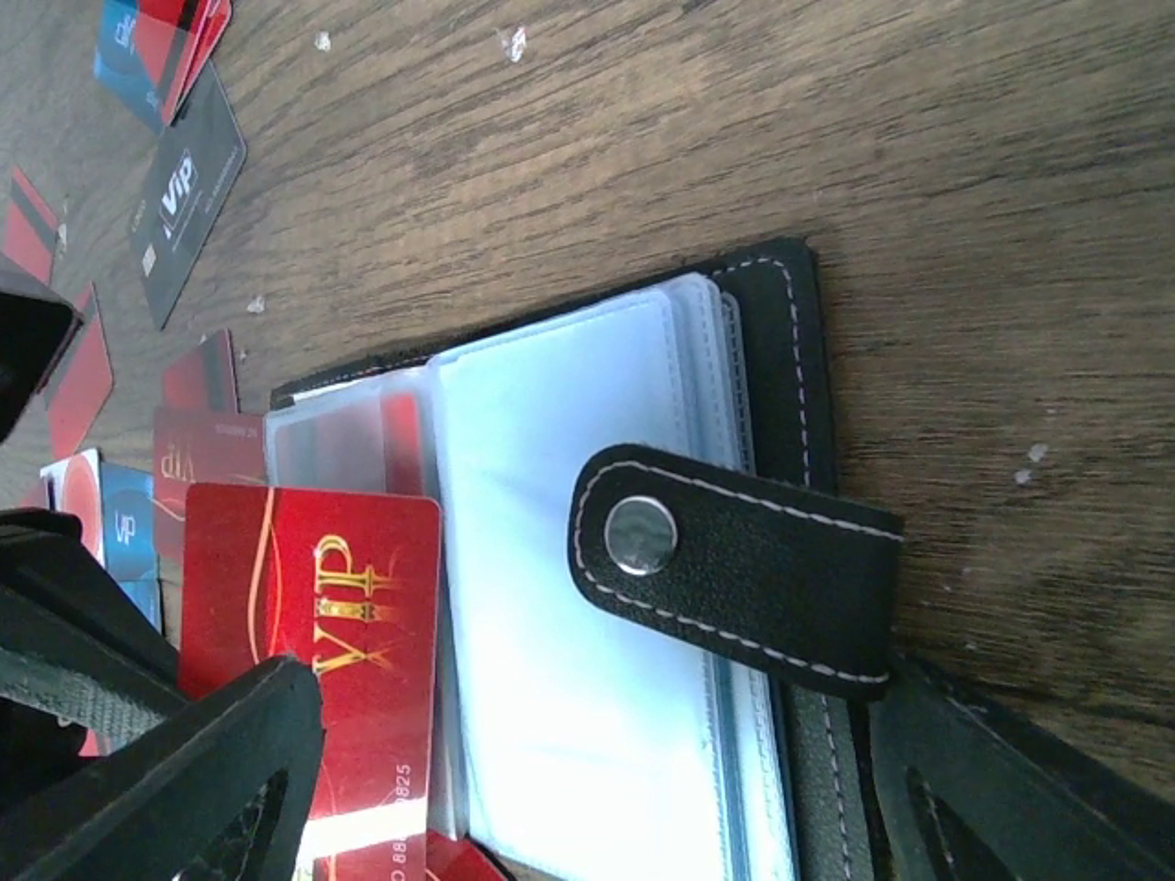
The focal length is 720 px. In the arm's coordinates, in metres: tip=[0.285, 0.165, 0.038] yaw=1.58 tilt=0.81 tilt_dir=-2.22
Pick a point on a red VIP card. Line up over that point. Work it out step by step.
Red VIP card: pixel (313, 641)
Where the gripper would land: (662, 671)
Gap right in the picture ~ -0.069 m
Gap up in the picture ~ -0.003 m
Picture right, in the arm's axes = (cos(yaw), sin(yaw)) = (cos(1.58), sin(1.58)) = (-0.009, 1.000)
Picture up, in the arm's axes = (-sin(yaw), cos(yaw)) = (-1.000, -0.009)
Move = gap right * picture right + gap up * picture up = -0.069 * (-0.009, 1.000) + (-0.003) * (-1.000, -0.009) = (0.004, -0.069) m
Target = tip + move = (0.285, 0.165) + (0.004, -0.069) = (0.289, 0.096) m
Length of the move = sqrt(0.004**2 + (-0.069)**2) = 0.069 m
Already lined up (within 0.02 m)? 0.069 >= 0.02, so no
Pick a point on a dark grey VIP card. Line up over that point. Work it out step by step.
Dark grey VIP card: pixel (193, 193)
Where the gripper would land: (662, 671)
Gap right in the picture ~ -0.193 m
Gap up in the picture ~ 0.120 m
Picture right, in the arm's axes = (cos(yaw), sin(yaw)) = (cos(1.58), sin(1.58)) = (-0.009, 1.000)
Picture up, in the arm's axes = (-sin(yaw), cos(yaw)) = (-1.000, -0.009)
Move = gap right * picture right + gap up * picture up = -0.193 * (-0.009, 1.000) + 0.120 * (-1.000, -0.009) = (-0.118, -0.194) m
Target = tip + move = (0.285, 0.165) + (-0.118, -0.194) = (0.167, -0.029) m
Length of the move = sqrt((-0.118)**2 + (-0.194)**2) = 0.227 m
Already lined up (within 0.02 m)? 0.227 >= 0.02, so no
